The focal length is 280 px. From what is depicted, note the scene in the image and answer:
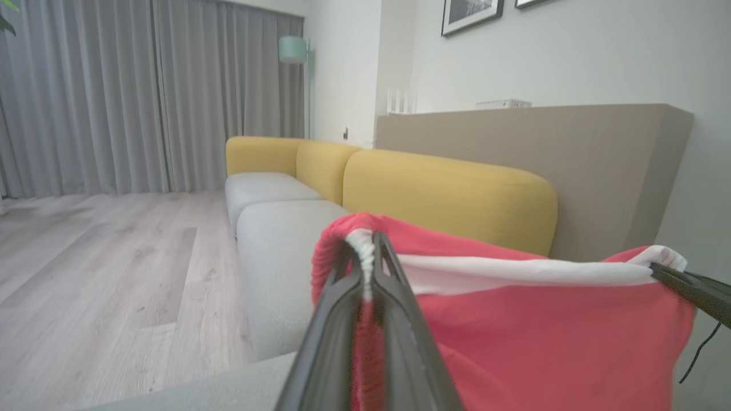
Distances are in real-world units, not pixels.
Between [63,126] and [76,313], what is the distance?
280.4 centimetres

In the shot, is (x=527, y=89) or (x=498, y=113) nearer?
(x=498, y=113)

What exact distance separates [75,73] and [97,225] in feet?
5.964

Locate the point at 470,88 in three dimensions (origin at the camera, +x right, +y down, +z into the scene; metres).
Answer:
(0.586, -0.725, 1.543)

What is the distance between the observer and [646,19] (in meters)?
0.842

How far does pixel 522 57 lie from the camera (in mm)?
1260

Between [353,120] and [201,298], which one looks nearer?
[201,298]

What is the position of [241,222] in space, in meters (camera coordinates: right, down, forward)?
(-0.633, 0.024, 1.416)

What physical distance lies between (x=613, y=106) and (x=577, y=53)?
0.445 m

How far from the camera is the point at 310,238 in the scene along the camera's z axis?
1052 millimetres

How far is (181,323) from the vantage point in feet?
3.595

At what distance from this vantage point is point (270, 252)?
95.8cm

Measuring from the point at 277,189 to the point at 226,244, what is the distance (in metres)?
0.505

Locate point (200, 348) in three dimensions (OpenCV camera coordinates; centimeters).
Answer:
(-59.6, 47.1, 97.9)

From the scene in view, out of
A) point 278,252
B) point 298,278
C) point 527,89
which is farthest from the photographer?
point 527,89

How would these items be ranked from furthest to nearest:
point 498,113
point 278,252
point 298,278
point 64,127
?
point 64,127 → point 498,113 → point 278,252 → point 298,278

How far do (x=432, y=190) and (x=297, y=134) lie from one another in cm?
310.9

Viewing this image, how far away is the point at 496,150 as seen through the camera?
112.3 cm

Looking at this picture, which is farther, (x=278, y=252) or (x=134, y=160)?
(x=134, y=160)

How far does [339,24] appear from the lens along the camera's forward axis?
2.400m

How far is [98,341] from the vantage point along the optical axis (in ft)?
3.151

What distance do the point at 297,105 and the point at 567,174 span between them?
3405mm

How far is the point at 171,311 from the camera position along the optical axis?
1.157 meters
